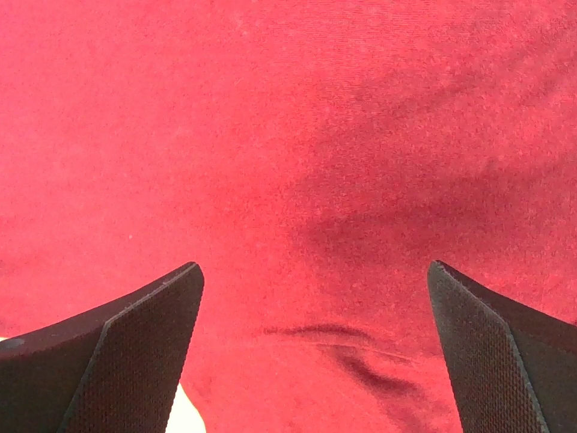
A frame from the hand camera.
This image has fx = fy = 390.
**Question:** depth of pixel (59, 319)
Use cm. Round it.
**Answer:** 31 cm

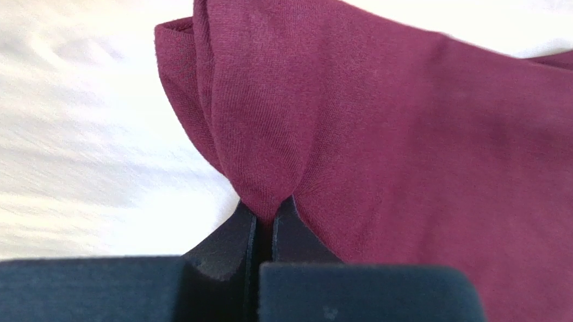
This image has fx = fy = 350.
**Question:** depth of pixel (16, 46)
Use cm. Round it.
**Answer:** 21 cm

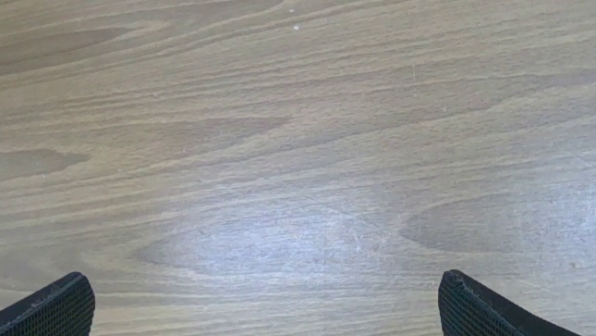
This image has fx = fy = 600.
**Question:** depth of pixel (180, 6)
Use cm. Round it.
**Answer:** 38 cm

